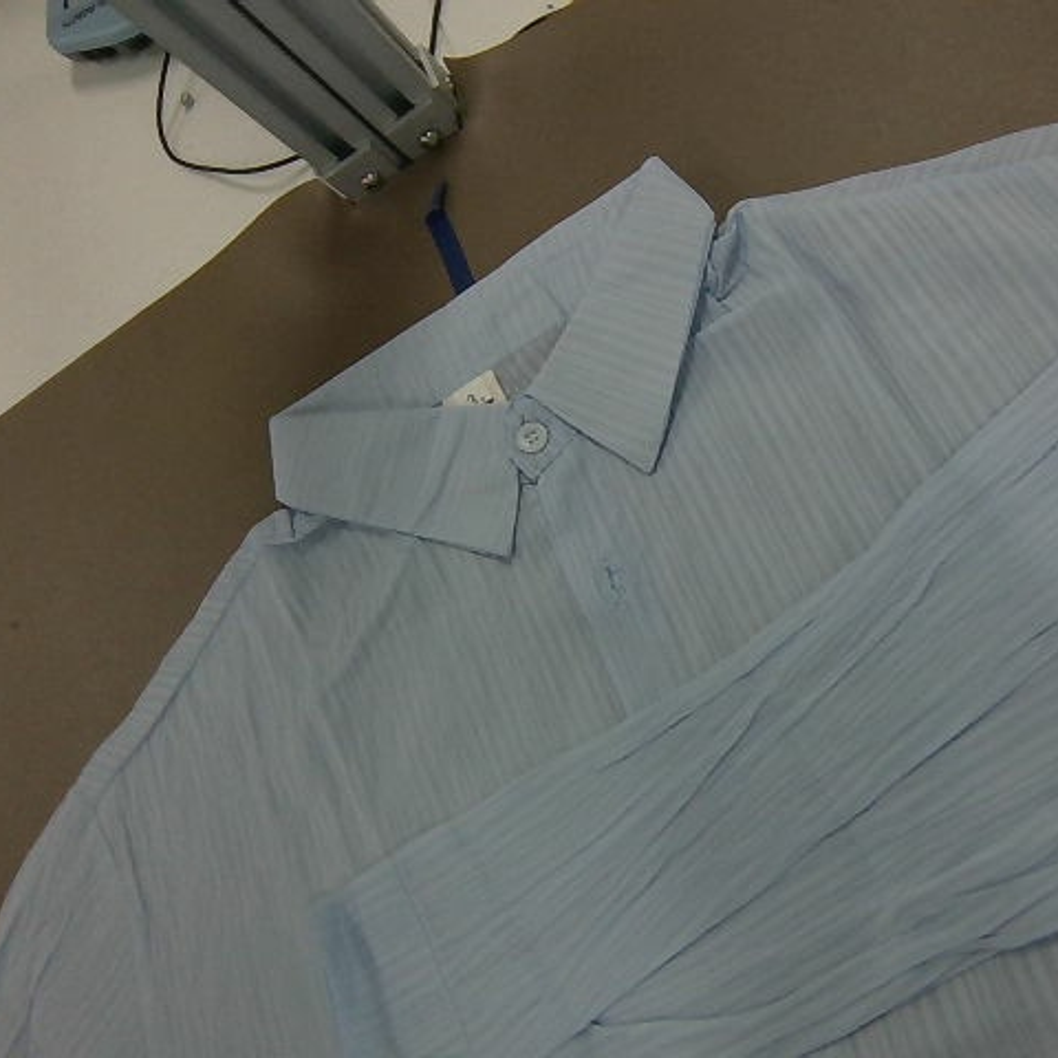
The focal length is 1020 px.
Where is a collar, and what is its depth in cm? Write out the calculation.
Pixel: (366, 450)
Edges: (351, 521), (701, 281)
Size in the image = sqrt((701 - 351)^2 + (521 - 281)^2) = 424 px
Actual size ≈ 17.4 cm
Distance = focal length * actual size / size in the image = 1020 * 17.4 / 424 = 41.9 cm
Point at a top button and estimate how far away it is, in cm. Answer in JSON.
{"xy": [534, 435], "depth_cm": 39.8}
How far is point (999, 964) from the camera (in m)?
0.295
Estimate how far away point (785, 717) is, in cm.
33.7
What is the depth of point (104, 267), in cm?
69.2
